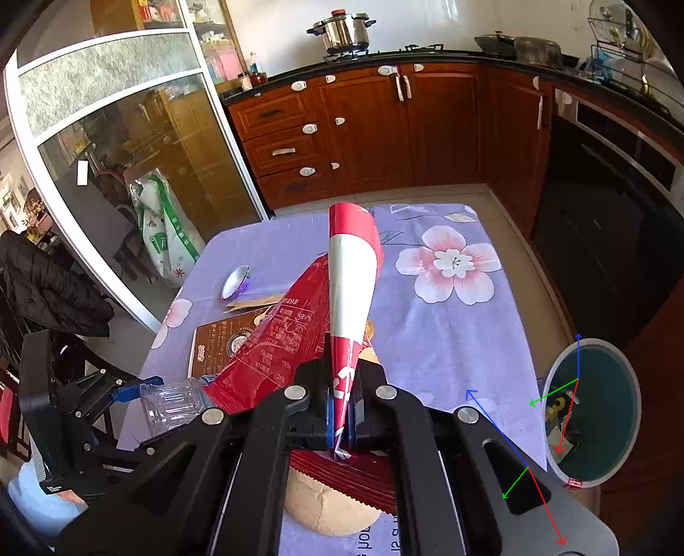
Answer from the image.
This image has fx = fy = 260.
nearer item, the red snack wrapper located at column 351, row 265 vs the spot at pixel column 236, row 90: the red snack wrapper located at column 351, row 265
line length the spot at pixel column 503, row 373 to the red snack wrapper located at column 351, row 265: 25.8 cm
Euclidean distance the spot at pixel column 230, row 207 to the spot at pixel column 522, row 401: 126.6 cm
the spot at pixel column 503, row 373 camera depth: 24.2 cm
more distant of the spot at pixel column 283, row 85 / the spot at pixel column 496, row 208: the spot at pixel column 496, row 208
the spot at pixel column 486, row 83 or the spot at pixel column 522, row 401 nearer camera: the spot at pixel column 522, row 401
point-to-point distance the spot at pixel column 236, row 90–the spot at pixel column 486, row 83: 125.1 cm
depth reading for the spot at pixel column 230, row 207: 114.6 cm
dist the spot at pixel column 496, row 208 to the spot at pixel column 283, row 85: 118.9 cm
